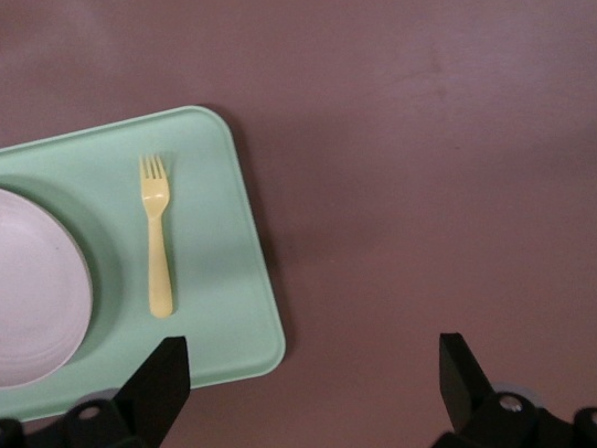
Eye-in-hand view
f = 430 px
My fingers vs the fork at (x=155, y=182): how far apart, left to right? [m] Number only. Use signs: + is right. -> -0.158
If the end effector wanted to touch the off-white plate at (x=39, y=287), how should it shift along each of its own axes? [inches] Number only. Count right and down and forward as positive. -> -11.0, 2.6, 9.4
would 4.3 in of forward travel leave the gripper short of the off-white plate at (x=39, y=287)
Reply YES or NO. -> YES
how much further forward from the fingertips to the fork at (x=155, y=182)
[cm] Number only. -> 23.3
